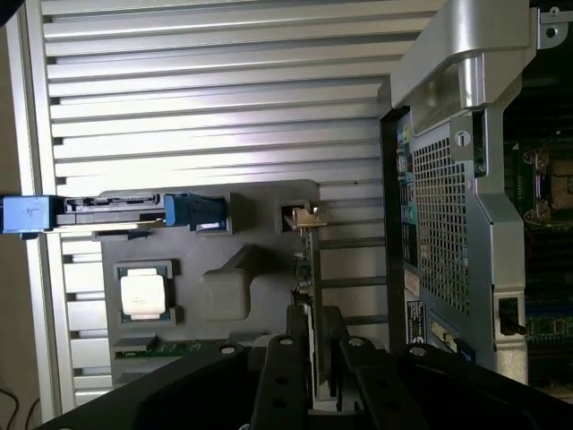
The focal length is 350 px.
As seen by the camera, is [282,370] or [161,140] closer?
[282,370]

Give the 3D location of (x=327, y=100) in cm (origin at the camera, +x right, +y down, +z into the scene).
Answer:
(4.1, -11.7, 34.8)

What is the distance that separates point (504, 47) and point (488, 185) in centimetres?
7.0

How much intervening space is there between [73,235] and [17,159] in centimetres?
10.0

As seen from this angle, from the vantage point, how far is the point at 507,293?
0.596 ft

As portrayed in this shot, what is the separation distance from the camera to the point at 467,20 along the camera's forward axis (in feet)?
0.580

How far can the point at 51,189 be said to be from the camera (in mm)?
357

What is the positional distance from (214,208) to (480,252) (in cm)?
18.6

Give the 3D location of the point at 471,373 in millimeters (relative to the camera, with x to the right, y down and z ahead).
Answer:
(49, 41, 93)

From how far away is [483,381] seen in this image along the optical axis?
0.291 ft

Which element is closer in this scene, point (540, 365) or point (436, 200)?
point (436, 200)

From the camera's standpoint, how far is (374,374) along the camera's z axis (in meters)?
0.089

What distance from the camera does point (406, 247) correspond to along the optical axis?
32.3 centimetres

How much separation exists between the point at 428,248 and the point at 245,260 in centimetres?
14.2

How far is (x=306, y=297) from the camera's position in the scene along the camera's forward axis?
283 mm

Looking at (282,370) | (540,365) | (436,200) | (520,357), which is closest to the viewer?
(282,370)

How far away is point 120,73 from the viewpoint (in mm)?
351
